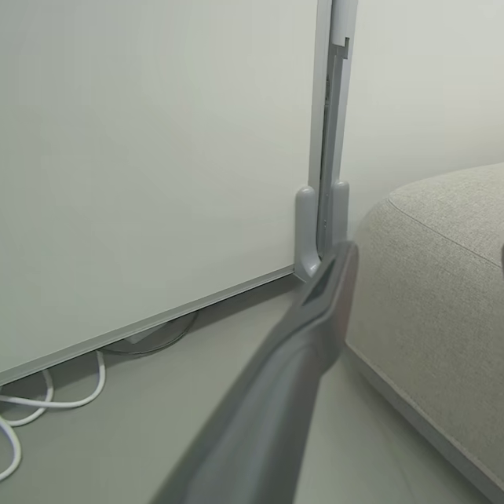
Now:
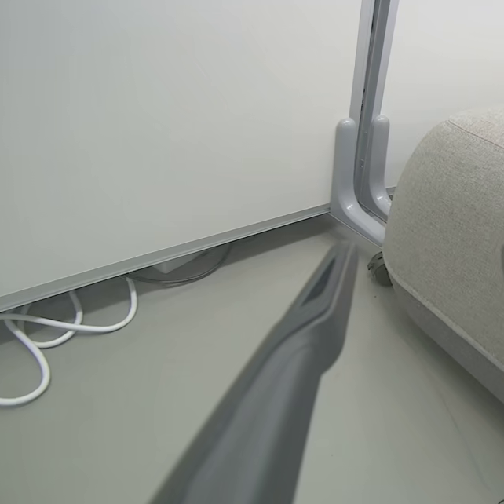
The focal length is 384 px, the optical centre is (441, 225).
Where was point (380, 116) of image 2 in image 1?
[339, 181]
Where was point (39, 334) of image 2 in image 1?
[11, 413]
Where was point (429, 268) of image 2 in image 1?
[374, 336]
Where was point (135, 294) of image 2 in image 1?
[103, 367]
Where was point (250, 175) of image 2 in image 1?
[212, 248]
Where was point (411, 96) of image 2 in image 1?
[369, 160]
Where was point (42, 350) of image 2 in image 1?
[14, 428]
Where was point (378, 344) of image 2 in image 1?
[337, 404]
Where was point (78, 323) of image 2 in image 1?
[49, 400]
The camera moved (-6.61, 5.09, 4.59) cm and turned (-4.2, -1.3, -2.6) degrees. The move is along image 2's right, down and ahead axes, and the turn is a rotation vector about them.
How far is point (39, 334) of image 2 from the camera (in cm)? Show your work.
In image 1: (11, 413)
Lens distortion: too large to triangulate
Depth ≈ 45.1 cm
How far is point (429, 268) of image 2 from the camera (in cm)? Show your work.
In image 1: (374, 336)
Lens distortion: small
Without the rotation = (374, 336) rotated by (4.2, 1.3, 2.6) degrees = (380, 303)
Shift in x = 380 - 429 = -49 px
Pixels from centre = 380 - 441 = -61 px
Depth = (focal length * move right - pixels from centre * move ahead) / shift = (384 * (-6.61) - (-61) * 4.59) / (-49) = (-2538.24 - (-279.99)) / (-49) = -2258.25 / (-49) = 46.1 cm
